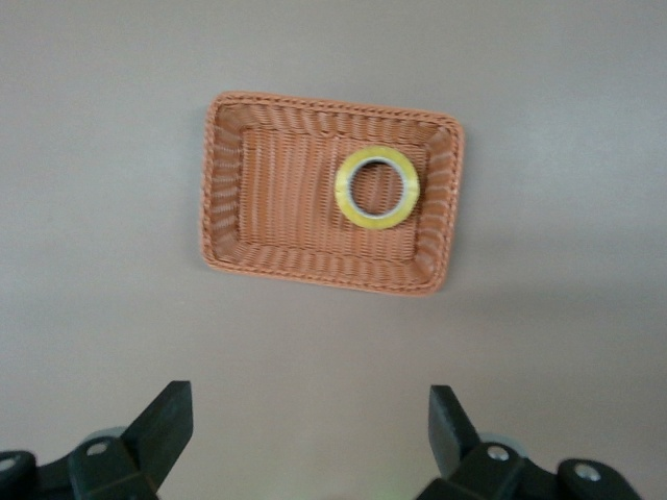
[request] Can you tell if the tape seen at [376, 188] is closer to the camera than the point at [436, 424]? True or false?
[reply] False.
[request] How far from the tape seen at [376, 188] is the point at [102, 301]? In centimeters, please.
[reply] 47.8 centimeters.
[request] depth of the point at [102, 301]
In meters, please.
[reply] 0.654 meters.
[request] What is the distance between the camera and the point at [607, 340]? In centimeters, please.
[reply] 61.3 centimeters.
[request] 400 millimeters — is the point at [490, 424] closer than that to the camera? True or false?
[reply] False.
